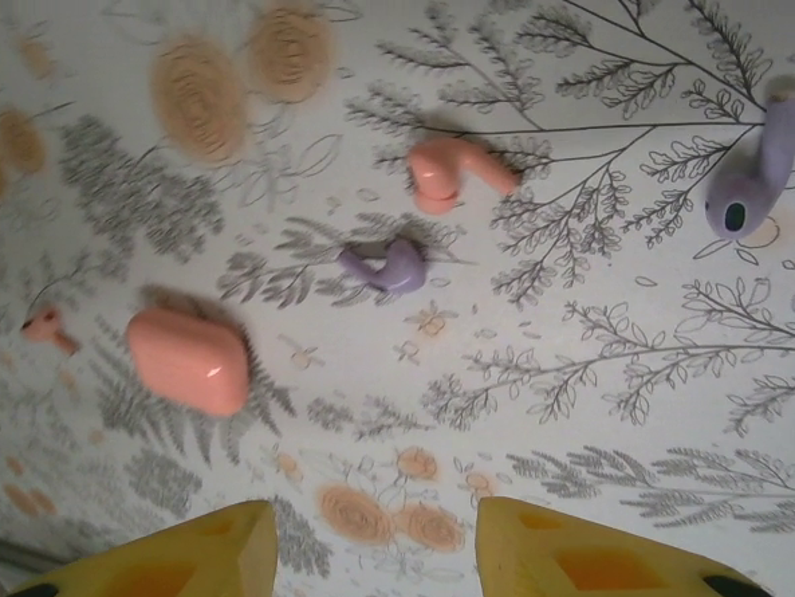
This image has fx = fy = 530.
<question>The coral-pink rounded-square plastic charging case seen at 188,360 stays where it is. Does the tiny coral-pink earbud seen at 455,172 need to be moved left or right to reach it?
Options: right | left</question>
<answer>left</answer>
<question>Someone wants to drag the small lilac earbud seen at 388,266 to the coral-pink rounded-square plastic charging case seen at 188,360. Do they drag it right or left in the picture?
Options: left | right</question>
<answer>left</answer>
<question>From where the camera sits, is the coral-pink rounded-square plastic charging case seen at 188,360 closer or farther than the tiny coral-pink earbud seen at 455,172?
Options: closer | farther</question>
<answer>farther</answer>
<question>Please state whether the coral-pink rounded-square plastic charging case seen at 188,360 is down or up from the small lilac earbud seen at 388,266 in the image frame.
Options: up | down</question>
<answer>down</answer>
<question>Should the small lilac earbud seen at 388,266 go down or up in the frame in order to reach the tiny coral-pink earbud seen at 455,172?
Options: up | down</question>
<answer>up</answer>
